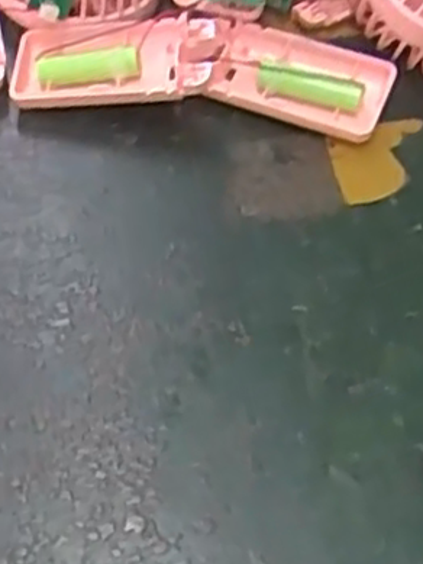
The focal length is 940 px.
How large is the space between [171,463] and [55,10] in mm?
222

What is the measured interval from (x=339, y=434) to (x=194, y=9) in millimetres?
216

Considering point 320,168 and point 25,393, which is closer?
point 25,393

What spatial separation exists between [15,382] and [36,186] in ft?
0.33

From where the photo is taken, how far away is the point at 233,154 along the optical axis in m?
0.45

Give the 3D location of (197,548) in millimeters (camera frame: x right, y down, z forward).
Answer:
(-5, 96, 339)

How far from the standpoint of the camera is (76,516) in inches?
13.49

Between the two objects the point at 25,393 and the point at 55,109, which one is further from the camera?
the point at 55,109

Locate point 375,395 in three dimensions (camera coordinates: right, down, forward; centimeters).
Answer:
(6.4, 4.4, 37.6)

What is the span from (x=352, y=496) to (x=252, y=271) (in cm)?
10.3

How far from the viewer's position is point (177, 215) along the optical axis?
0.42 m

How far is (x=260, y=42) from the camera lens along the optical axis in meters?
0.47

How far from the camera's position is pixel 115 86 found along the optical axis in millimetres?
443

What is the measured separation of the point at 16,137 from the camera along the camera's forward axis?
0.44m

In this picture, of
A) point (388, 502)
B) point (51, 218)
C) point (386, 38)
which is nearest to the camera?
point (388, 502)

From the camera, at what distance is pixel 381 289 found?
1.318 ft

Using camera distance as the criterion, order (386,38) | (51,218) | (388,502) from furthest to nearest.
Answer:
(386,38)
(51,218)
(388,502)

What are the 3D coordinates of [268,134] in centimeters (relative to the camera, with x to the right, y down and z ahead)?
(2.6, -6.9, 45.0)

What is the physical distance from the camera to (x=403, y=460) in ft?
1.19

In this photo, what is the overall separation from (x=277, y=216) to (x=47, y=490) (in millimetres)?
158

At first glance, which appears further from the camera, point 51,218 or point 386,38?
point 386,38

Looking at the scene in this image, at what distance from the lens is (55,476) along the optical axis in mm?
351

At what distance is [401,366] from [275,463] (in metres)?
0.07
